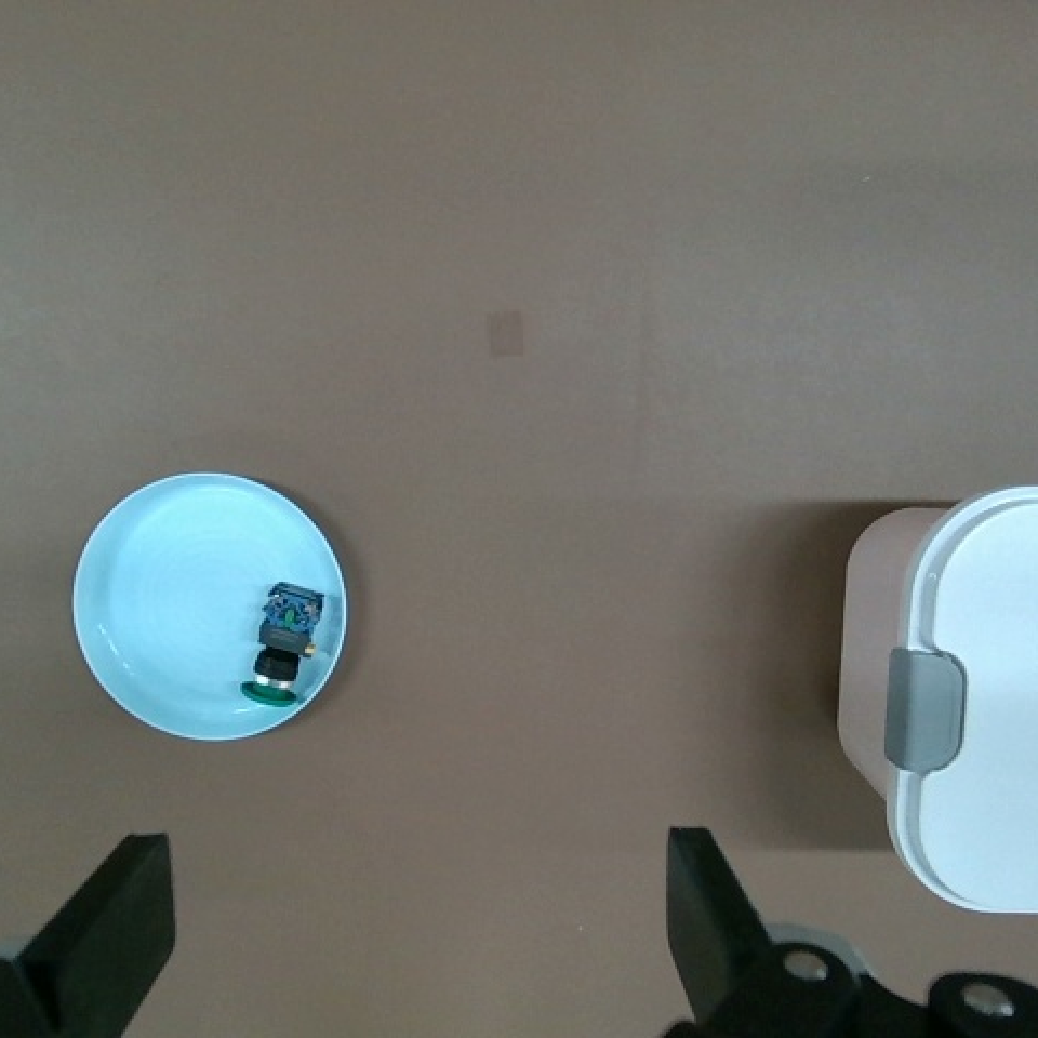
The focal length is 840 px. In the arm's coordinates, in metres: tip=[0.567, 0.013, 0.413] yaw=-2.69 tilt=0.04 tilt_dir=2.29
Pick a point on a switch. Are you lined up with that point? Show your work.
Switch: at (284, 643)
Going straight down, the gripper lands at: (458, 544)
Offset right in the picture ~ -0.116 m
Offset up in the picture ~ -0.060 m
Picture right, in the arm's axes = (cos(yaw), sin(yaw)) = (cos(-2.69), sin(-2.69)) = (-0.900, -0.436)
Picture up, in the arm's axes = (-sin(yaw), cos(yaw)) = (0.436, -0.900)
Move = offset right * picture right + offset up * picture up = -0.116 * (-0.900, -0.436) + (-0.060) * (0.436, -0.900) = (0.078, 0.105) m
New position = tip + move = (0.567, 0.013) + (0.078, 0.105) = (0.645, 0.118) m
Distance to move = sqrt(0.078**2 + 0.105**2) = 0.131 m
Lined up (within 0.02 m)? 0.131 >= 0.02, so no
